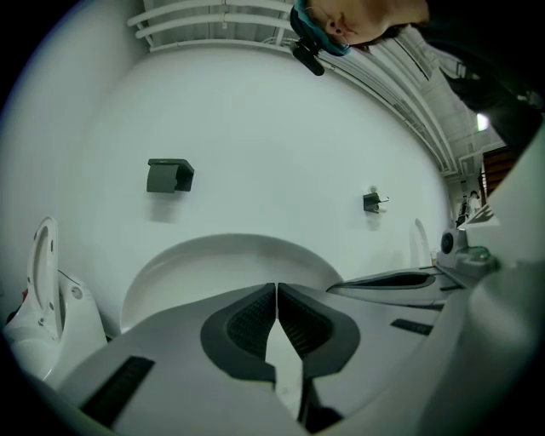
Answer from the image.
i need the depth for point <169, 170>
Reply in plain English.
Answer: The estimated depth of point <169, 170> from the camera is 15.3 in.
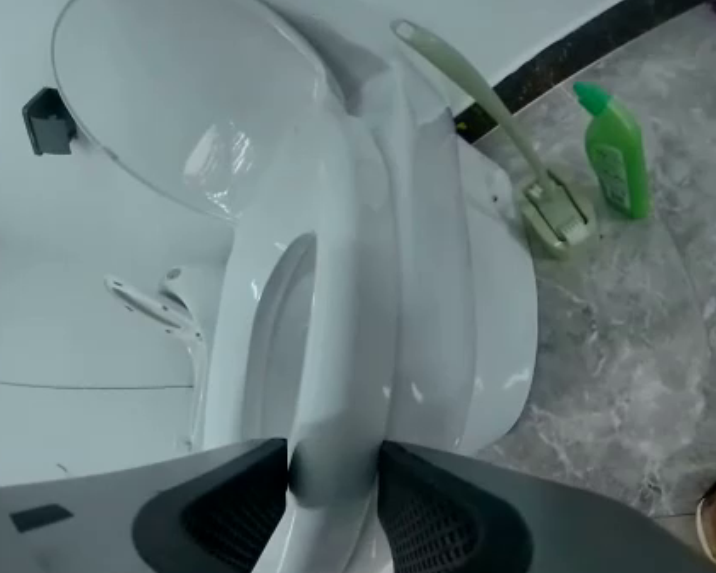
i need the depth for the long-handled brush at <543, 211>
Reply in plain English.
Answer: The estimated depth of the long-handled brush at <543, 211> from the camera is 14.2 in.
